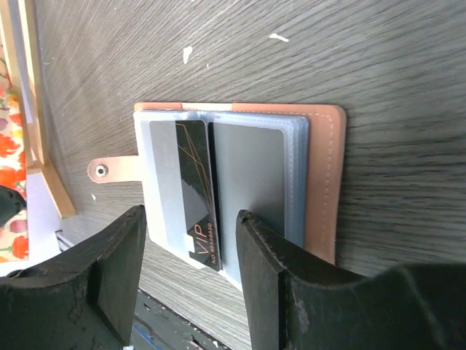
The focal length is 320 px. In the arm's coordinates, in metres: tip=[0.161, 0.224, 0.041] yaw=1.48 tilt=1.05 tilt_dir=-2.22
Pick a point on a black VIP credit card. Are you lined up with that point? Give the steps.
Black VIP credit card: at (192, 140)
Where the gripper would land if lowered vertically: (223, 206)
Offset right in the picture ≈ -0.023 m
Offset up in the picture ≈ 0.030 m
Picture right, in the arm's axes = (cos(yaw), sin(yaw)) = (cos(1.48), sin(1.48)) = (0.091, 0.996)
Picture up, in the arm's axes = (-sin(yaw), cos(yaw)) = (-0.996, 0.091)
Move = offset right × picture right + offset up × picture up = -0.023 × (0.091, 0.996) + 0.030 × (-0.996, 0.091) = (-0.032, -0.020) m
Goal = tip + move = (0.161, 0.224) + (-0.032, -0.020) = (0.129, 0.204) m
Distance to move = √((-0.032)² + (-0.020)²) = 0.038 m
Lined up (within 0.02 m)? 0.038 ≥ 0.02, so no
